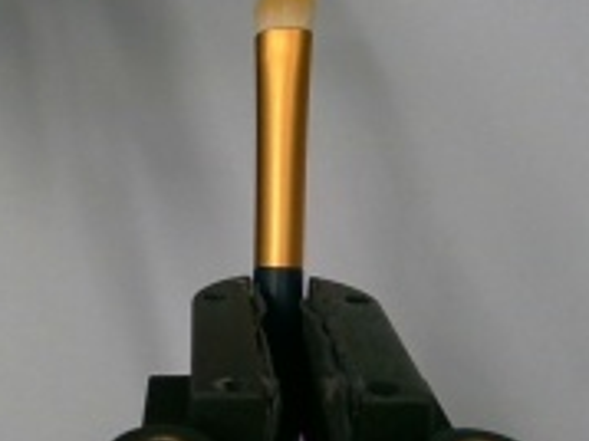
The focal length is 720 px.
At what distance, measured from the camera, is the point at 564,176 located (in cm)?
21.4

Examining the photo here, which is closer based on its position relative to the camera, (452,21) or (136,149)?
(136,149)

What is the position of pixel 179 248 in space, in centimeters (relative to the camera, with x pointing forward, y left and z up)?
(20.6, 3.4, -0.8)

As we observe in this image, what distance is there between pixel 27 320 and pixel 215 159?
75mm

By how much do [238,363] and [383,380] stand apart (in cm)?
1.6

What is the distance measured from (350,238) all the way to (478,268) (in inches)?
1.38

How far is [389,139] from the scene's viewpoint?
8.79 inches

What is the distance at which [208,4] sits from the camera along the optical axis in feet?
0.840

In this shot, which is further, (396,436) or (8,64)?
(8,64)

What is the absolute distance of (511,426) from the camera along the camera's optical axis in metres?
0.177

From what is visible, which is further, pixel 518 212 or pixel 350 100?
pixel 350 100

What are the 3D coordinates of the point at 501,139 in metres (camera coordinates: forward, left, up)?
(0.221, -0.060, 0.023)

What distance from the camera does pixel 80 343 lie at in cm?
19.2

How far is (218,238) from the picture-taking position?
0.681ft

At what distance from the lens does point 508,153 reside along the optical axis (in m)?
0.219

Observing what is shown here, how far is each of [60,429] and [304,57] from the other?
13.2 centimetres

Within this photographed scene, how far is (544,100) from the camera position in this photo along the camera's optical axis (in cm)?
22.8

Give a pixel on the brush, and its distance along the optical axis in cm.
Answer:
(281, 136), 8.9 cm
